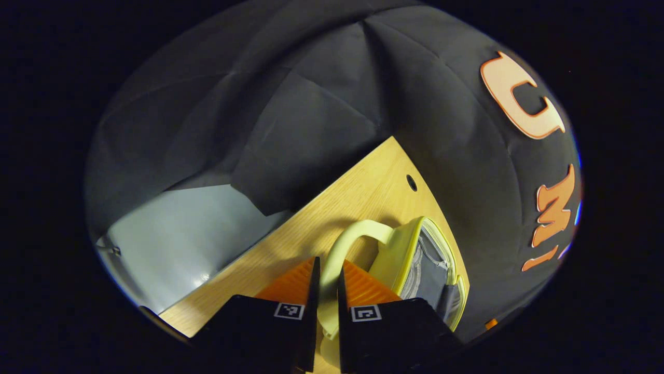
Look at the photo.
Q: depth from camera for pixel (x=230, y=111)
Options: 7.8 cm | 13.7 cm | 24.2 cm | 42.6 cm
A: 42.6 cm
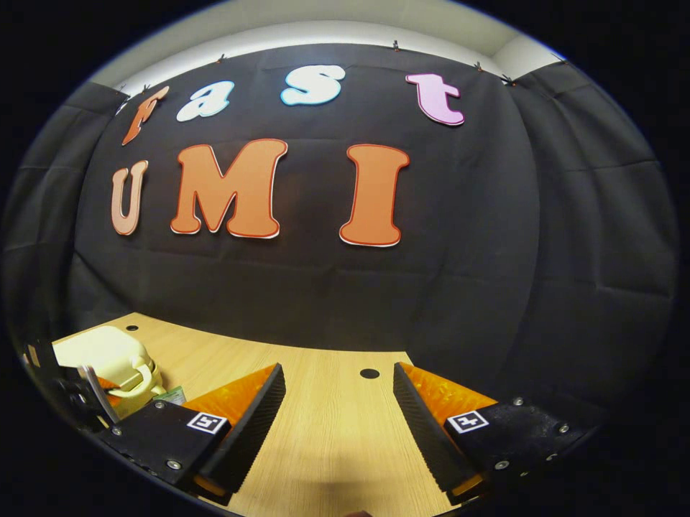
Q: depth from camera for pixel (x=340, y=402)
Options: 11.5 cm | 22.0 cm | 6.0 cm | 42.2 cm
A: 42.2 cm
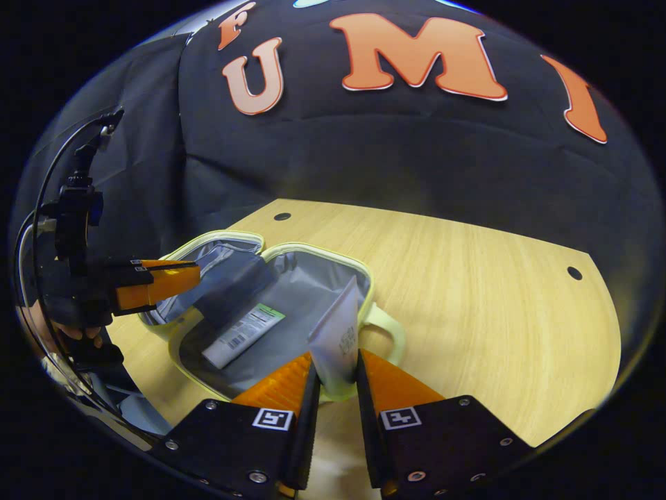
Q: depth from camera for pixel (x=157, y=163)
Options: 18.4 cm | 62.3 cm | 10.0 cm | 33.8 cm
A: 62.3 cm
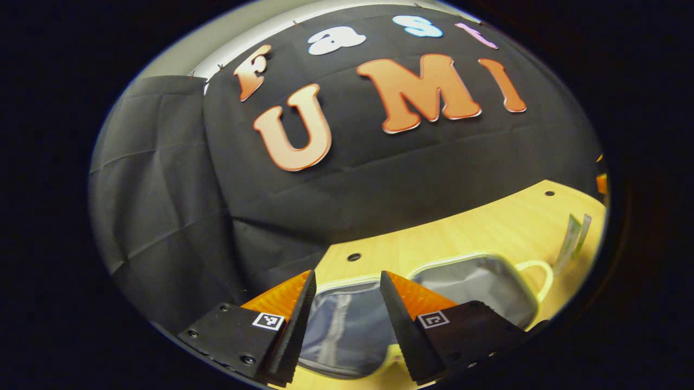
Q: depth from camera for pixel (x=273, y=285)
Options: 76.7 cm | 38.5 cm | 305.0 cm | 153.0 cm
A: 76.7 cm
